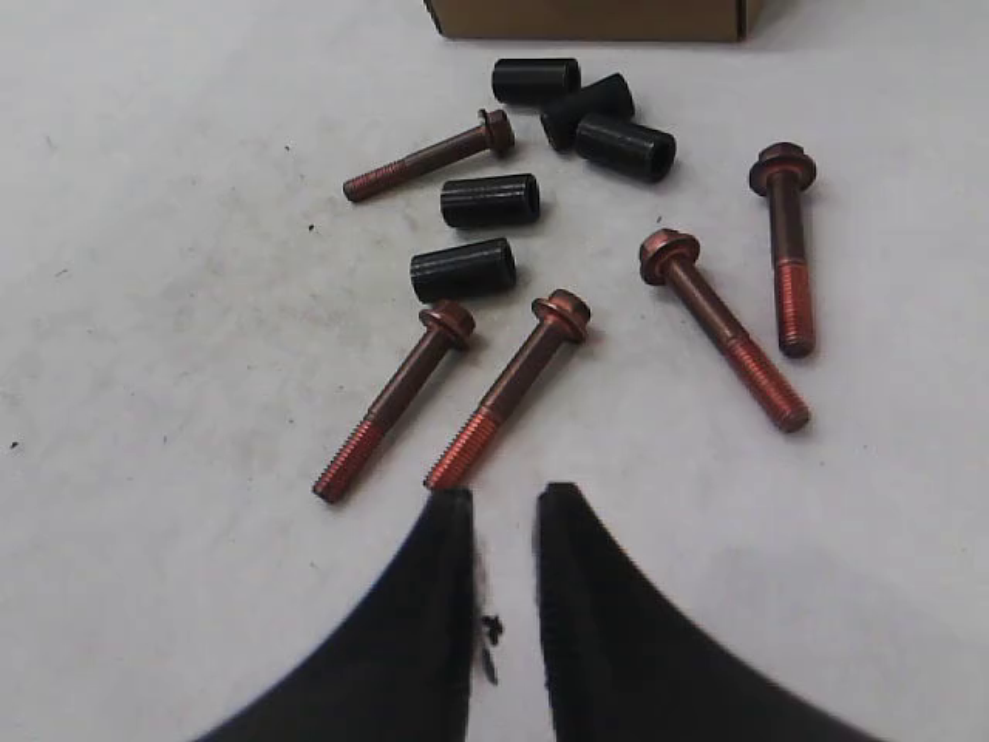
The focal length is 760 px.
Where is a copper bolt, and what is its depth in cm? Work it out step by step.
Pixel: (448, 323)
Endpoints: (336, 503), (458, 304)
Size in the image = √((458 - 336)² + (503 - 304)²) = 233 px
True size ≈ 6.7 cm
Depth = focal length × true size / size in the image = 760 × 6.7 / 233 = 21.9 cm
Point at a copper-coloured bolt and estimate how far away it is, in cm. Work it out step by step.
Pixel: (668, 255)
Endpoints: (654, 235), (785, 432)
Size in the image = √((785 - 654)² + (432 - 235)²) = 237 px
True size ≈ 6.5 cm
Depth = focal length × true size / size in the image = 760 × 6.5 / 237 = 20.8 cm
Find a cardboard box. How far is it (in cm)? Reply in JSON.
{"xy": [674, 23], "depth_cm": 28.2}
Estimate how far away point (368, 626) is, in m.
0.085
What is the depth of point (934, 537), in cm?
16.6
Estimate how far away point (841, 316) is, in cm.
20.3
